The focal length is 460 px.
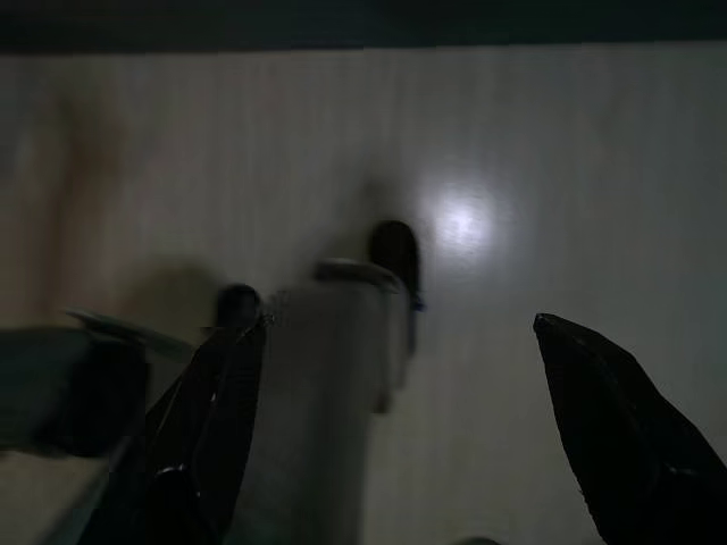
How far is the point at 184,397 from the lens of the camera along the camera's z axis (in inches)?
3.06

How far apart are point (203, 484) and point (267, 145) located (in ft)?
1.930

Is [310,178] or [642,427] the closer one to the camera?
[642,427]

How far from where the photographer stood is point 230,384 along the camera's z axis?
0.083 m

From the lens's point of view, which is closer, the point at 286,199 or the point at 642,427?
the point at 642,427

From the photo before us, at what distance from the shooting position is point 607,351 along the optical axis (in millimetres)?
88

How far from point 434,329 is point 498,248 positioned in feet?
0.454

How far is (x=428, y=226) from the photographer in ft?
1.996

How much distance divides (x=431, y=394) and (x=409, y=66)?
1.437 feet

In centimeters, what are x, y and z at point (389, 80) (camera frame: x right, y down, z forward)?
(3.4, -24.3, 59.4)

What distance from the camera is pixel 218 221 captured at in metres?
0.633

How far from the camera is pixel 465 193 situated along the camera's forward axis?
60.2cm

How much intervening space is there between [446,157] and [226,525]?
567 mm

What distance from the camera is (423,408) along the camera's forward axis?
0.636 metres

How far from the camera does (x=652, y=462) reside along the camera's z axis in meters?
0.069

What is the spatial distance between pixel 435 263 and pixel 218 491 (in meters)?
0.552

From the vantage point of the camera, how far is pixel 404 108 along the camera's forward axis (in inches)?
23.48

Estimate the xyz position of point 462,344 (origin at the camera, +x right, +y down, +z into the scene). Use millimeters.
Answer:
(135, 105, 623)

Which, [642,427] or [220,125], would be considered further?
[220,125]

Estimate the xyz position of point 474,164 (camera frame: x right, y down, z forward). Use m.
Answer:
(0.144, -0.134, 0.595)

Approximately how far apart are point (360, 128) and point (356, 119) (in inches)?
0.52
